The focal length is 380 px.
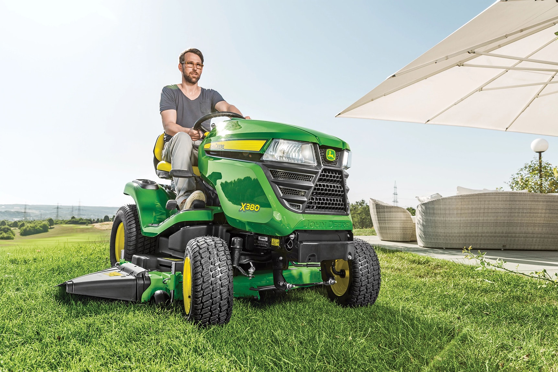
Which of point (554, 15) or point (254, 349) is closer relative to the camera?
point (254, 349)

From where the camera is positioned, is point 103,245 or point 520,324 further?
point 103,245

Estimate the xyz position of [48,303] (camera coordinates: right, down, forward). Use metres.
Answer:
(-1.38, 0.71, 2.28)

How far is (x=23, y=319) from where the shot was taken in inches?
78.4

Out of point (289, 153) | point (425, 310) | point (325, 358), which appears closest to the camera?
point (325, 358)

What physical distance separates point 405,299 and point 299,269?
846 millimetres

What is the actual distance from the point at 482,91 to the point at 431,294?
3.14 meters

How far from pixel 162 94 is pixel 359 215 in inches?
399

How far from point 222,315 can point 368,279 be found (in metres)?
0.92

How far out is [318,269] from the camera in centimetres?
248

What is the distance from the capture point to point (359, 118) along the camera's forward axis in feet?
16.3

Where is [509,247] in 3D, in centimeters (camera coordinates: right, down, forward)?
(312, 83, 511)

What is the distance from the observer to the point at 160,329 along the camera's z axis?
71.7 inches

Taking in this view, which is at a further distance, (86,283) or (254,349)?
(86,283)

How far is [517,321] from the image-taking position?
219 cm

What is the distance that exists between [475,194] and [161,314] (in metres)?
4.44

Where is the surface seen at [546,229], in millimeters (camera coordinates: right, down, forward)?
(3574, 575, 5055)

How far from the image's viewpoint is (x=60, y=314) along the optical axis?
208 cm

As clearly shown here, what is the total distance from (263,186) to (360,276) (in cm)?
86

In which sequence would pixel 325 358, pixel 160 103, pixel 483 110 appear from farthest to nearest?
pixel 483 110 > pixel 160 103 > pixel 325 358

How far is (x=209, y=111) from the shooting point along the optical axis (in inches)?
119

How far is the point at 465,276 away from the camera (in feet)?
11.3

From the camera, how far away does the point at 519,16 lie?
3.06 m
